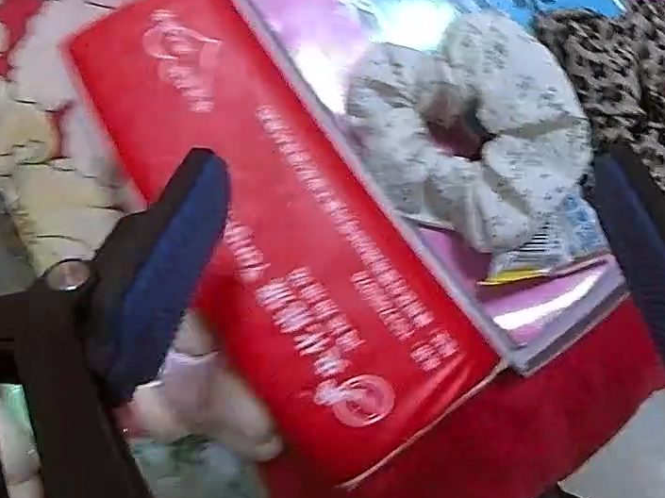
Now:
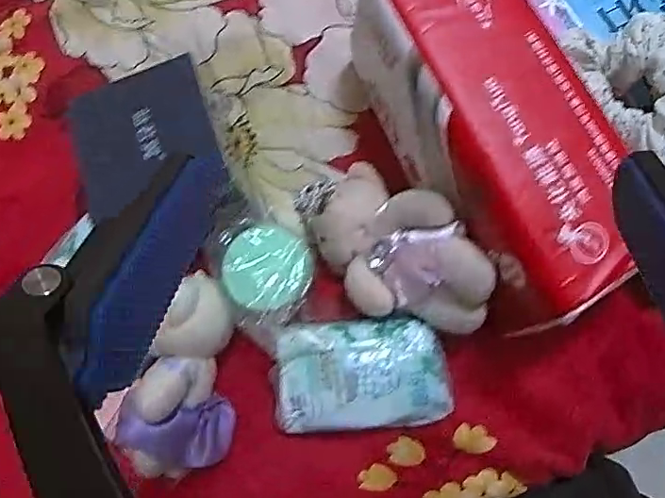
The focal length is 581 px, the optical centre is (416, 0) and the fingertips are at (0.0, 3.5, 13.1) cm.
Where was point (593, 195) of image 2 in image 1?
[365, 338]
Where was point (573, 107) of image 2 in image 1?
[330, 213]
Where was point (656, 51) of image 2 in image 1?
[482, 77]
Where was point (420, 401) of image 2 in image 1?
out of view
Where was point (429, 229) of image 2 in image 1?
[193, 355]
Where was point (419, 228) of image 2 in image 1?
[185, 352]
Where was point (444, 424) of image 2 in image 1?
out of view
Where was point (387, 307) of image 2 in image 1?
[176, 431]
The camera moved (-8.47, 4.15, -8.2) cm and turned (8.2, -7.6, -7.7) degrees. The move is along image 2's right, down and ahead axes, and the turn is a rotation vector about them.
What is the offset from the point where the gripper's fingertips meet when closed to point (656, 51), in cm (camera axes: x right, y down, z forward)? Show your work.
Same point in image 1: (482, 77)
Lens distortion: significant, but it mostly cancels in the depth
Without the rotation = (482, 77) rotated by (-8.2, 7.6, 7.7) degrees = (548, 181)
Shift in y = 181 - 51 = 130 px
Pixels from centre = 181 - 0 = 181 px
Depth = (focal length × move down - pixels from centre × move ahead) / shift = (581 × 4.15 - 181 × (-8.2)) / 130 = (2411.15 - (-1484.2)) / 130 = 3895.35 / 130 = 30.0 cm
Right of the camera ≈ 13.2 cm
Down from the camera ≈ 2.8 cm
From the fingertips = (right, down, depth) - fingertips = (13.2, 2.8, 30.0) - (0.0, 3.5, 13.1) = (13.2, -0.7, 16.9) cm
Is that point where the fingertips would close? no
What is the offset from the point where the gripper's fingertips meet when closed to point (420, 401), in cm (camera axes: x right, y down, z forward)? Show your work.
Same point in image 1: out of view, so can't triangulate
Estimated depth ≈ 21.7 cm
Right of the camera ≈ 0.2 cm
Down from the camera ≈ 18.1 cm
From the fingertips = (right, down, depth) - fingertips = (0.2, 18.1, 21.7) - (0.0, 3.5, 13.1) = (0.2, 14.6, 8.6) cm
Is that point where the fingertips would close? no
